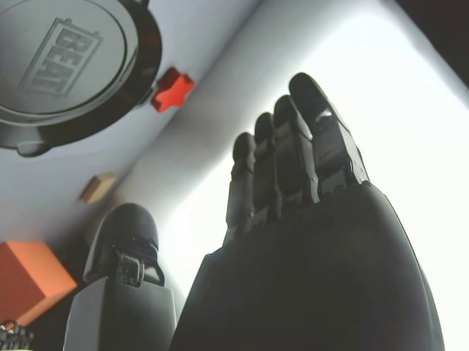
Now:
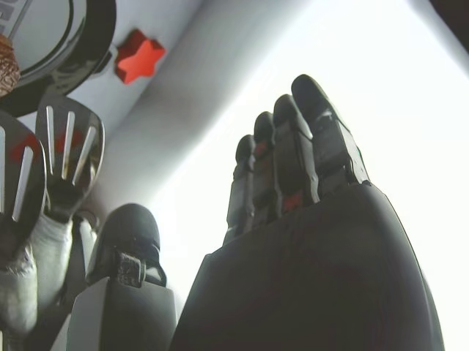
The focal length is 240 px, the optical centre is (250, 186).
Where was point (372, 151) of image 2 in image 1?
[381, 173]
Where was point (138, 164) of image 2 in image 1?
[163, 182]
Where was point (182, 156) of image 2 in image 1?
[203, 176]
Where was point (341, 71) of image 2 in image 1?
[350, 101]
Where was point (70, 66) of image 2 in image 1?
[118, 99]
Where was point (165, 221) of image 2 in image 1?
[184, 235]
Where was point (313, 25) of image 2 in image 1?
[325, 62]
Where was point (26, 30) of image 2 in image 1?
[89, 72]
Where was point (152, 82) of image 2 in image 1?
[180, 110]
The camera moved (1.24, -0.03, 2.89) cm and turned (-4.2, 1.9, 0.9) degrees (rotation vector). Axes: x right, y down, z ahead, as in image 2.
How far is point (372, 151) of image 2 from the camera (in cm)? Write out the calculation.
Match in image 1: (381, 173)
Lens distortion: small
Without the rotation = (381, 173) rotated by (4.2, -1.9, -0.9) degrees = (371, 154)
Disparity in y = 154 - 151 = 3 px, too small to triangulate
Estimated depth ≈ 33.3 cm
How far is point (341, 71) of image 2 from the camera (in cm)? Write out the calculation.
Match in image 1: (350, 101)
Lens distortion: small
Without the rotation = (350, 101) rotated by (4.2, -1.9, -0.9) degrees = (342, 80)
Disparity in y = 80 - 71 = 9 px, too small to triangulate
Estimated depth ≈ 30.8 cm
